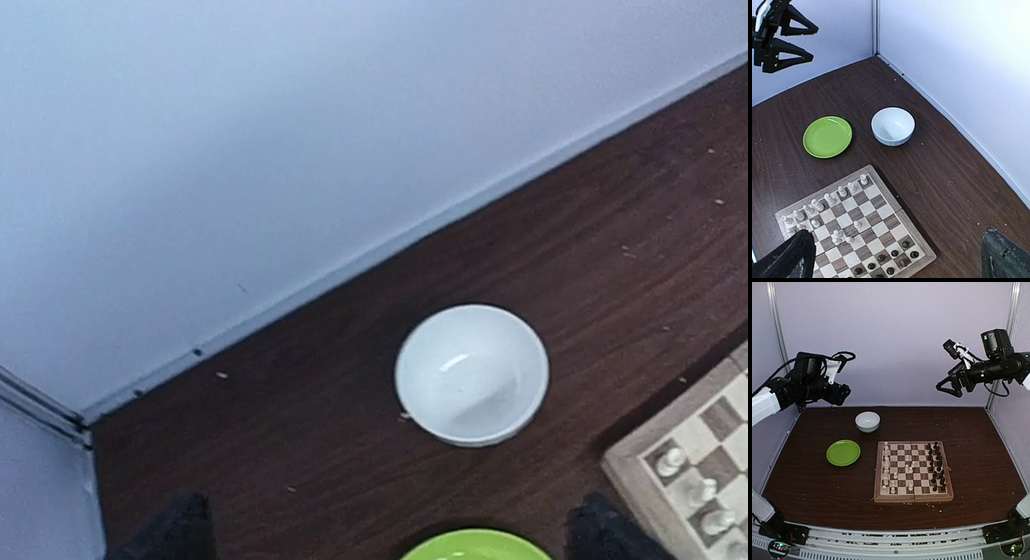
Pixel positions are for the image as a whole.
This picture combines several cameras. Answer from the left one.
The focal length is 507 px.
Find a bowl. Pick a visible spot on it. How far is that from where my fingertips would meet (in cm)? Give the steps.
Where the fingertips would meet: at (393, 524), depth ≈ 9.3 cm
Bowl: at (472, 374), depth ≈ 42.7 cm
Ahead = object depth - fingertip depth = 42.7 - 9.3 = 33.4 cm
Right of the fingertips ≈ 7.2 cm
Down from the fingertips ≈ 4.4 cm
Straight-line distance = √(ahead² + right² + down²) = √(33.4² + 7.2² + 4.4²) = 34.4 cm
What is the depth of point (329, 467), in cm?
43.2
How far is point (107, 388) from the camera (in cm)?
55.4
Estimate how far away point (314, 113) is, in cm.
44.3
